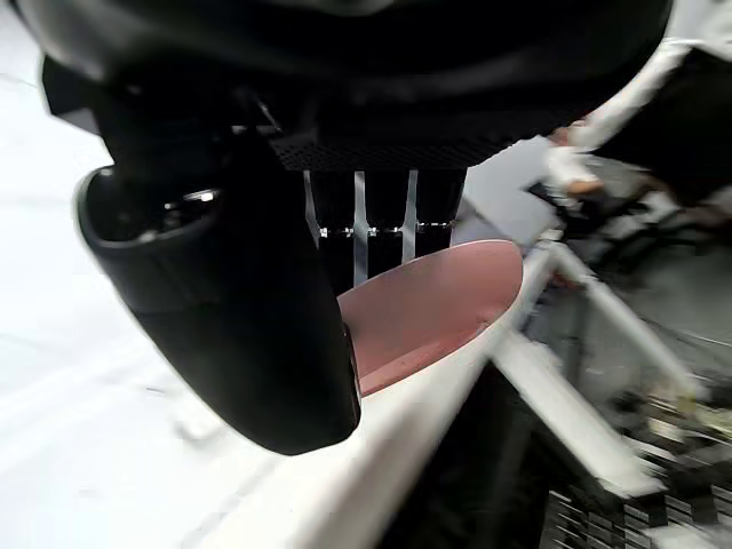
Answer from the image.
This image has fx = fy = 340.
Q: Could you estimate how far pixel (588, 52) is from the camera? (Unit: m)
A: 0.045 metres
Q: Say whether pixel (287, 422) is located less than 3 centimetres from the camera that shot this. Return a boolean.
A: False
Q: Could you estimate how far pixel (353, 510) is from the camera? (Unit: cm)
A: 25.3 centimetres
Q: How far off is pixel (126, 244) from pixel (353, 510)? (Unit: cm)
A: 27.1 centimetres
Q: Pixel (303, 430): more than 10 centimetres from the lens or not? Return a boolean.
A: False
